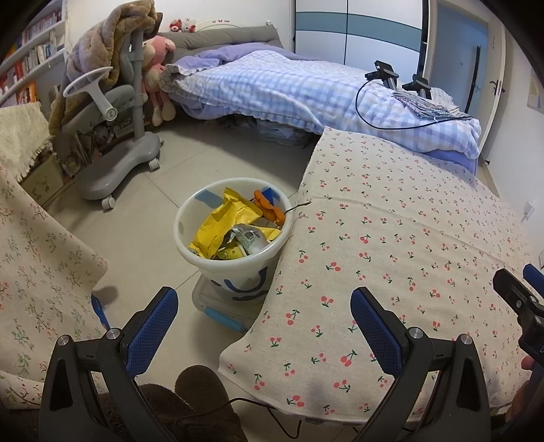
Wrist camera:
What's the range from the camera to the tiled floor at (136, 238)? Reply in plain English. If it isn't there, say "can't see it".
The depth of the tiled floor at (136, 238) is 66.8 centimetres.
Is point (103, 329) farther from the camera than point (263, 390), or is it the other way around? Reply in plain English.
As for point (103, 329) and point (263, 390), the farther away is point (103, 329).
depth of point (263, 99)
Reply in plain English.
From the viewpoint of this photo, point (263, 99) is 71.1 centimetres away.
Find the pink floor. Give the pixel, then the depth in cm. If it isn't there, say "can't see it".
can't see it
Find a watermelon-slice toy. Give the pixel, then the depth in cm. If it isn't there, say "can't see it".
can't see it
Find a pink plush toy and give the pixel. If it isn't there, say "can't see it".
(159, 65)
